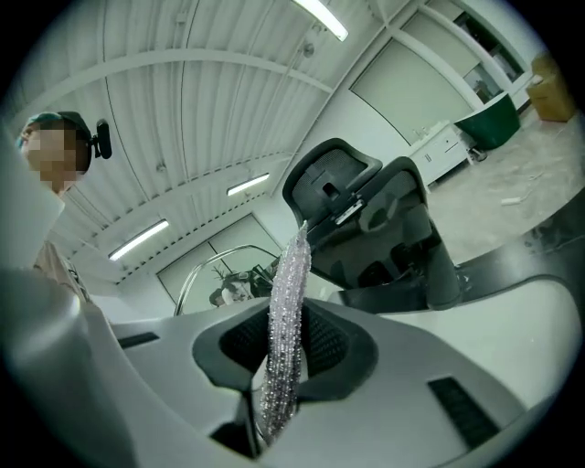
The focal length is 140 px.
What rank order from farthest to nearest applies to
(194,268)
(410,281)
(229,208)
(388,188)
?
(229,208) > (194,268) > (388,188) > (410,281)

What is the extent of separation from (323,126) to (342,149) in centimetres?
329.7

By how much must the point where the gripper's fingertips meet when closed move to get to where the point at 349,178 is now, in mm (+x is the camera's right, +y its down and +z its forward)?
(181, -208, 269)

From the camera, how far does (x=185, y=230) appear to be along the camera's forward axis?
313.0cm

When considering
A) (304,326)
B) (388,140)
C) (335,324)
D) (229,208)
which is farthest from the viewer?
(229,208)

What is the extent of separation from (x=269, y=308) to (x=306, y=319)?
0.090 ft

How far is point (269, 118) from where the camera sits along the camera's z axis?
2101 millimetres

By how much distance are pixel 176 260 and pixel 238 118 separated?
3.73m

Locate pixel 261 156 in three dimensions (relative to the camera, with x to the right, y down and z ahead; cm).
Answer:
(-69.5, -178.7, 305.2)

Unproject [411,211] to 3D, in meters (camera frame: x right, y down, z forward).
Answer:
(0.404, -0.065, 0.372)

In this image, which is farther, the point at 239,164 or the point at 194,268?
the point at 194,268

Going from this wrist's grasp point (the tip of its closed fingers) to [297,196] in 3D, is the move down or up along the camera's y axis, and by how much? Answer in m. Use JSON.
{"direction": "up", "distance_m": 0.170}

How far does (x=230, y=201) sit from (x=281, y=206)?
5.968 feet

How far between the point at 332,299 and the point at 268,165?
359.9 centimetres

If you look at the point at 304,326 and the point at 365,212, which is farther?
the point at 365,212

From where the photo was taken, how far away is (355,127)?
2.37m

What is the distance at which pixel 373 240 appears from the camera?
1.419ft

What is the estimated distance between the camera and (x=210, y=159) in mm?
2040

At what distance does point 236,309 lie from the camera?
3.02 inches

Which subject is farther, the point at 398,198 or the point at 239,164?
the point at 239,164

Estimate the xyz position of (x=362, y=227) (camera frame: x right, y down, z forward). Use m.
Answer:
(0.225, -0.012, 0.404)

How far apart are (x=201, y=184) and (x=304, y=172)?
8.296 ft

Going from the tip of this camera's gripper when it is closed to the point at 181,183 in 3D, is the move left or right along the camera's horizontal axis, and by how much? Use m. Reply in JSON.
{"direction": "left", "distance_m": 1.866}

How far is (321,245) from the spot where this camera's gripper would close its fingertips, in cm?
36.0

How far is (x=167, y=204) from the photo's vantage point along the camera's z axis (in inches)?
71.14

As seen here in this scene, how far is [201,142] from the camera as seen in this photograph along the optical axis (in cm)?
161.5

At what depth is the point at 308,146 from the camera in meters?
3.27
